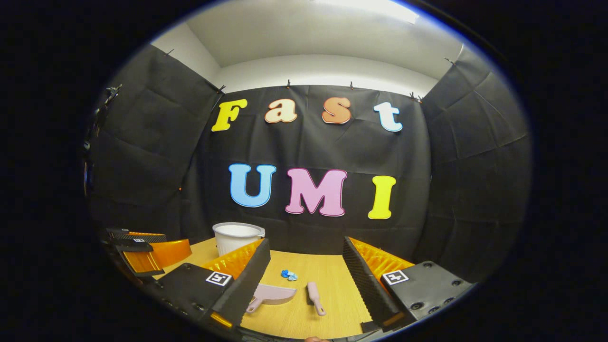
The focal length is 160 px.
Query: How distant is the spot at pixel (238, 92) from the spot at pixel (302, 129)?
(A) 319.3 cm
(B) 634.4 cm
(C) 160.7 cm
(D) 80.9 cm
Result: D
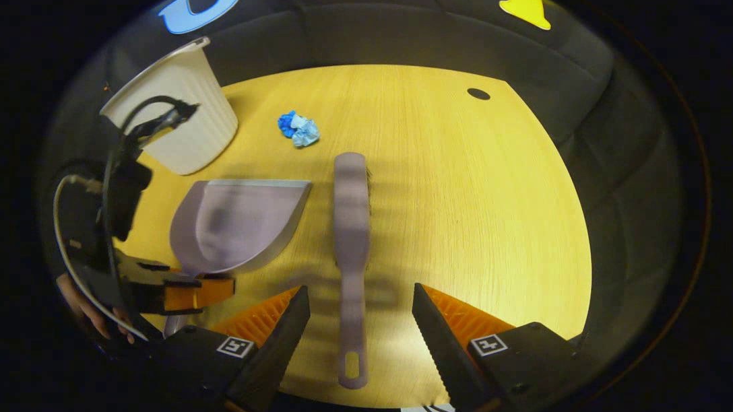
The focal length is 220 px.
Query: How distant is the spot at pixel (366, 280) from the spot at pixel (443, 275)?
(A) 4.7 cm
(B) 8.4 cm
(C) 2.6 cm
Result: B
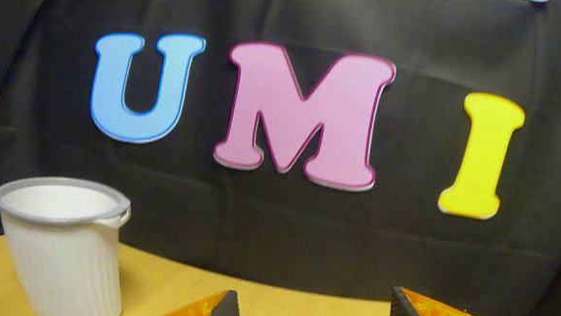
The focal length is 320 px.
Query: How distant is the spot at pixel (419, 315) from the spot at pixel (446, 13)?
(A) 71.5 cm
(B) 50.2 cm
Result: A
